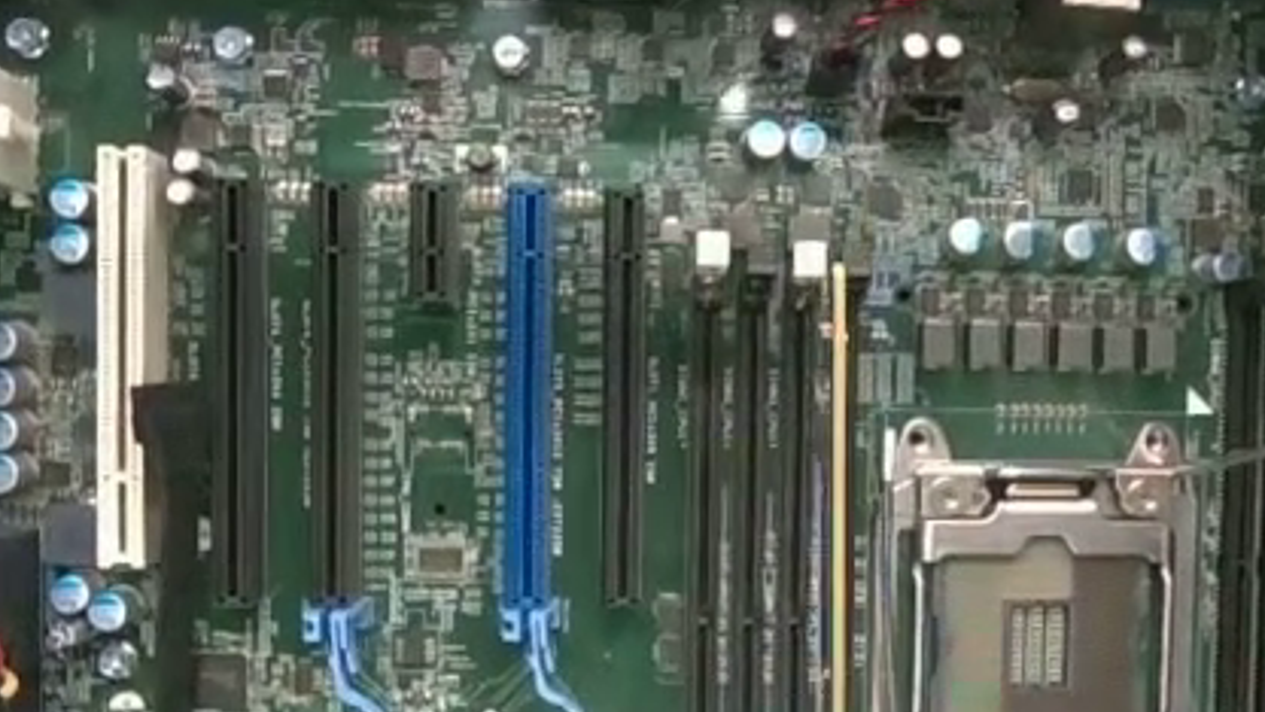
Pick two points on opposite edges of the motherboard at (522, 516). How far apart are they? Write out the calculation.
Real span ≈ 26.5 cm
Opposite edges: (42, 531), (1237, 494)
Span in pixels = √((1237 - 42)² + (531 - 494)²) = 1196 px
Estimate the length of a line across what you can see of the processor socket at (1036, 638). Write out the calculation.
Real span ≈ 7.5 cm
Opposite edges: (873, 636), (1189, 640)
Span in pixels = √((1189 - 873)² + (640 - 636)²) = 316 px
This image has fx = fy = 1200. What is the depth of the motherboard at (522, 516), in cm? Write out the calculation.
Distance from the camera = focal length × real span / span in pixels = 1200 × 26.5 / 1196 = 26.6 cm
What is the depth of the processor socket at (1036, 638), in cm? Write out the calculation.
Distance from the camera = focal length × real span / span in pixels = 1200 × 7.5 / 316 = 28.5 cm
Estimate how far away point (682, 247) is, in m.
0.265
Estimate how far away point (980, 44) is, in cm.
27.1
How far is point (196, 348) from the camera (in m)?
0.256
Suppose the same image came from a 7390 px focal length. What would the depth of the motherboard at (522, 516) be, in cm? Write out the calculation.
Distance from the camera = focal length × real span / span in pixels = 7390 × 26.5 / 1196 = 163.7 cm
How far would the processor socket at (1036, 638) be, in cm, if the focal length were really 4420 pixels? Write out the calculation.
Distance from the camera = focal length × real span / span in pixels = 4420 × 7.5 / 316 = 104.9 cm
